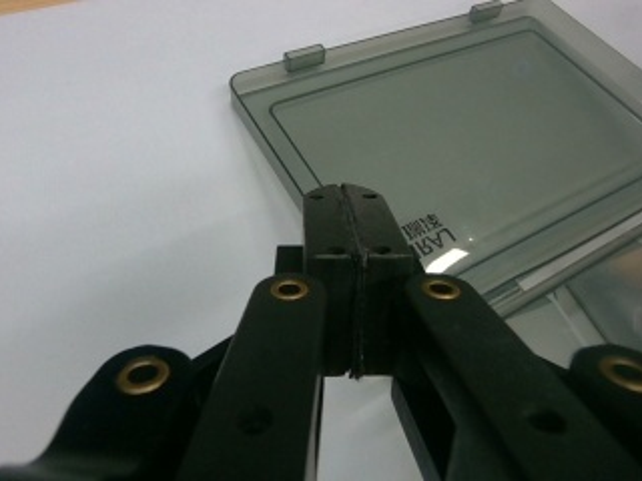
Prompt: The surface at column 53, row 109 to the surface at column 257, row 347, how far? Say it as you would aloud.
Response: Seven inches

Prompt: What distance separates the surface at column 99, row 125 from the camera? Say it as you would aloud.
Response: Seven inches

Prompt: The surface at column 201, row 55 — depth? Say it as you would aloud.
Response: Eight inches

